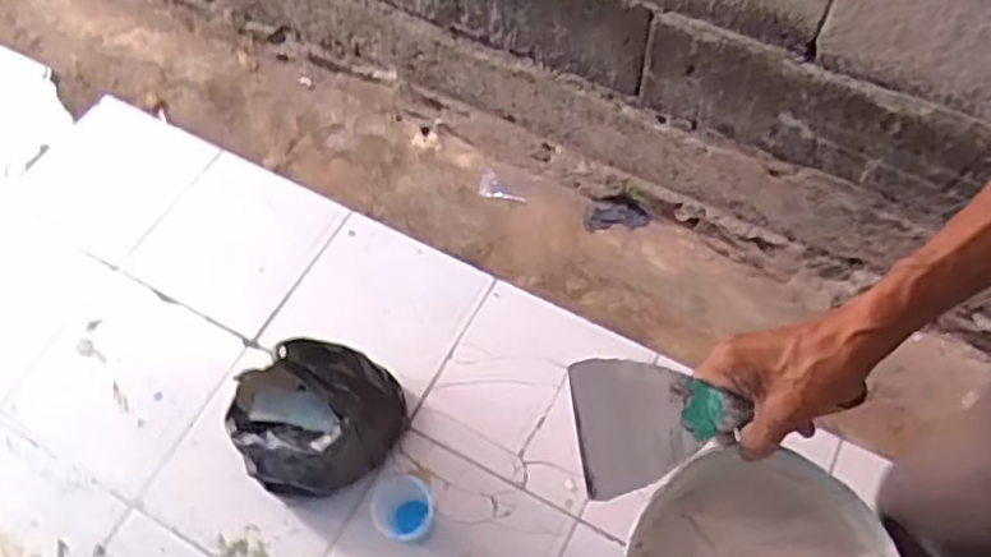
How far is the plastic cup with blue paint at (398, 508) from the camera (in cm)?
120.9
